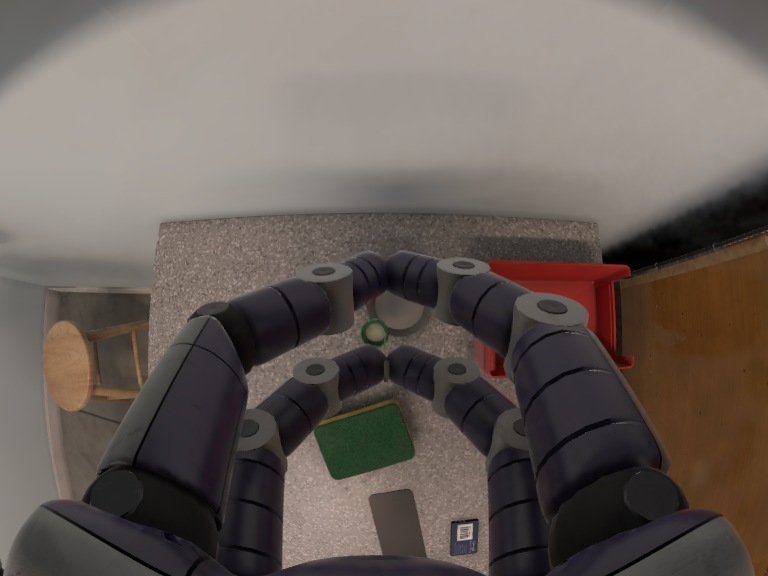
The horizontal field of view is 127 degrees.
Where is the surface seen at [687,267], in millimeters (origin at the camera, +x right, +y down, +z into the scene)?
(335, -23, 279)

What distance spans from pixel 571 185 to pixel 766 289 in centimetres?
22.3

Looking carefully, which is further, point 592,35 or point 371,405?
point 371,405

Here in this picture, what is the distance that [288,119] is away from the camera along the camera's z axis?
0.216m

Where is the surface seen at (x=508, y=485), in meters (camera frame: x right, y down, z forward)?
(0.047, 0.075, 0.110)

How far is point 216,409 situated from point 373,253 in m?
0.122

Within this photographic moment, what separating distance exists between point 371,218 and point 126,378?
1426 millimetres

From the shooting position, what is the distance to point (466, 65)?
0.162 meters

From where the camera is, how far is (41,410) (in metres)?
1.036

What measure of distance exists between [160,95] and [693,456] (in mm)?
572

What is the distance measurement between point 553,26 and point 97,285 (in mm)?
1603

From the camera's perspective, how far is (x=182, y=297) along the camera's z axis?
394 millimetres

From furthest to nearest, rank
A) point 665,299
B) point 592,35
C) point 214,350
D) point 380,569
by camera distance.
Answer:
point 665,299 > point 592,35 > point 214,350 > point 380,569

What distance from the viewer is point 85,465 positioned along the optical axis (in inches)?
43.90

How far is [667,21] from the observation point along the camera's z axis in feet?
0.304

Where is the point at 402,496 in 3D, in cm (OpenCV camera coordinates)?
(2.1, 24.2, 35.2)

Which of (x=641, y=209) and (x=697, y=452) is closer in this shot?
(x=697, y=452)

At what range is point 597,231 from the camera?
0.390m

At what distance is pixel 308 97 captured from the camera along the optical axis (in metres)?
0.193

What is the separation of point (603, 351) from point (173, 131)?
0.293 meters

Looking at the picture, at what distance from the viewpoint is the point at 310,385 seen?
0.559ft

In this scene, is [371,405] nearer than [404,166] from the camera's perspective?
No

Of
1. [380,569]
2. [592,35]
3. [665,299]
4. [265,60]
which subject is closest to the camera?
[380,569]
